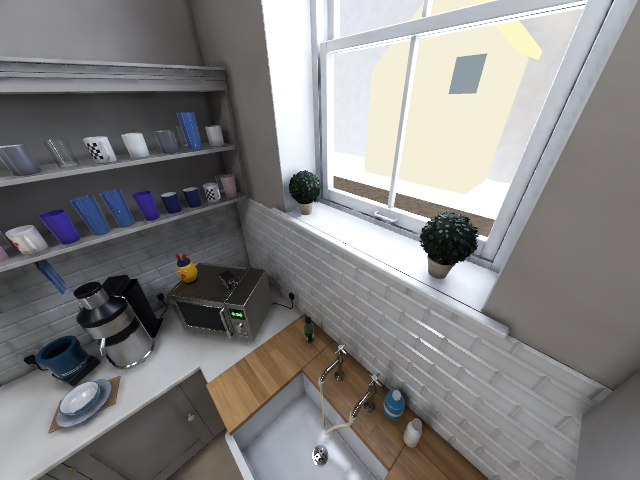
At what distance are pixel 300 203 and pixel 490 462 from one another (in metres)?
1.24

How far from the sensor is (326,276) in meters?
1.16

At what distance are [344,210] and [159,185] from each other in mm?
1068

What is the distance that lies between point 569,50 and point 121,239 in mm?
1901

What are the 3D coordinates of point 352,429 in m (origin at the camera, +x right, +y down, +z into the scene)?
(0.143, 0.833, 1.018)

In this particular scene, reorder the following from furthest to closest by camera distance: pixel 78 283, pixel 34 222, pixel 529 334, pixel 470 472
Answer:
pixel 78 283, pixel 34 222, pixel 470 472, pixel 529 334

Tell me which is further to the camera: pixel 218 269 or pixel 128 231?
pixel 218 269

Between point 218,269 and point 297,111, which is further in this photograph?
point 218,269

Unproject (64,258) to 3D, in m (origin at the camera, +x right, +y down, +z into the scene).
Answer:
(-1.299, 0.094, 1.176)

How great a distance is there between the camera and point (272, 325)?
1469mm

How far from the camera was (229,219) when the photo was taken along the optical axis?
1714 millimetres

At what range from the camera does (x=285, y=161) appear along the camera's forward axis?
1109mm

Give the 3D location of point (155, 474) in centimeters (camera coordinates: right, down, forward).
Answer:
(-98.1, 139.9, 138.0)

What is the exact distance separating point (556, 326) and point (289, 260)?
1140 mm

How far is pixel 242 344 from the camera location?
136.1 centimetres

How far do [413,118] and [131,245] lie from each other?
648.8cm

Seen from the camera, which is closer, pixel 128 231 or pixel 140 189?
pixel 128 231

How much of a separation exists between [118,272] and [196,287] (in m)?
0.48

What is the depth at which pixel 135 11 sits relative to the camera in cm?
103.8

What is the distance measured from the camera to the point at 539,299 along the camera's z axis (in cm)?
53.1

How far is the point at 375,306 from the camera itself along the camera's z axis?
0.96 m

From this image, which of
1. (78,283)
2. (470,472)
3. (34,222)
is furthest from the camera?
(78,283)

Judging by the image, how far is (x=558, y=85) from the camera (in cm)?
54.1
